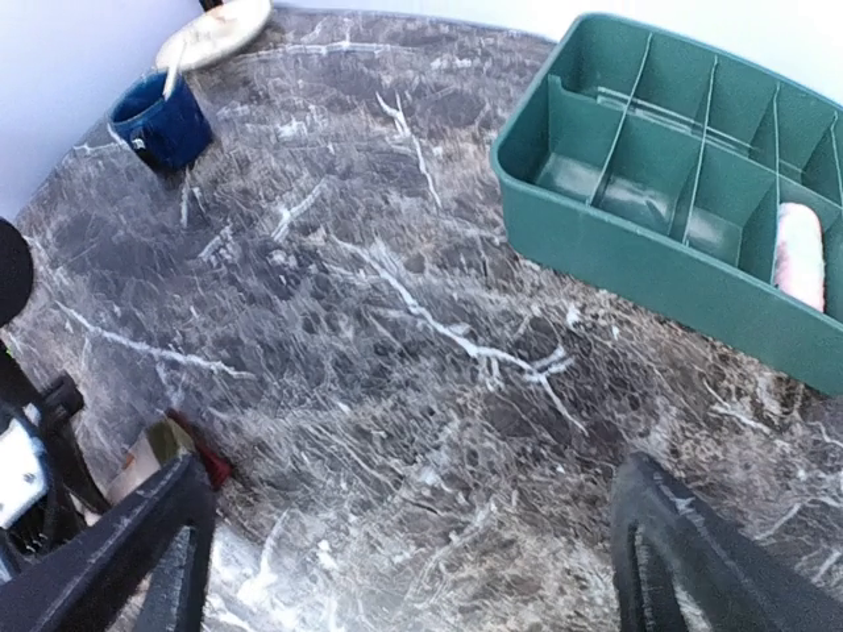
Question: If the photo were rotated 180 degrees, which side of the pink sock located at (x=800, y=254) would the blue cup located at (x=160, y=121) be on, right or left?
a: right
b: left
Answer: a

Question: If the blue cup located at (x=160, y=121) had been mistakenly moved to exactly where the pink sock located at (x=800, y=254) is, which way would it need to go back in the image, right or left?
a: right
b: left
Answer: b

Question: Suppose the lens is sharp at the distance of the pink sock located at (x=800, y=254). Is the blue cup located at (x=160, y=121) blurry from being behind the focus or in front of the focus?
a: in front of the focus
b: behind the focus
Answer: b

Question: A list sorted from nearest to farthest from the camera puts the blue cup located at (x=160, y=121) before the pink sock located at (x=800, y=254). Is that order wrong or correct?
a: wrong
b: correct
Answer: a

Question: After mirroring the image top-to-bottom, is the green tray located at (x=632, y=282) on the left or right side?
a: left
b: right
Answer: b

